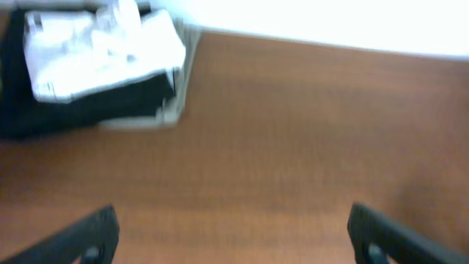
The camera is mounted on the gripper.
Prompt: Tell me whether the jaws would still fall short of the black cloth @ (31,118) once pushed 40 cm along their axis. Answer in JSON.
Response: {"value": false}

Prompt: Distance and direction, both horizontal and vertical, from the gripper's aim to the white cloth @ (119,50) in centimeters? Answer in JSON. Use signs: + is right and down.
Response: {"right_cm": -16.6, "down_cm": -2.9}

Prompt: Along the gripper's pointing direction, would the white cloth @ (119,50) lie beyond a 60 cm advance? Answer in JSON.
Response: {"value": false}

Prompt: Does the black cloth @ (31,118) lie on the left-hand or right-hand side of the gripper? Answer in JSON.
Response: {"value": "left"}

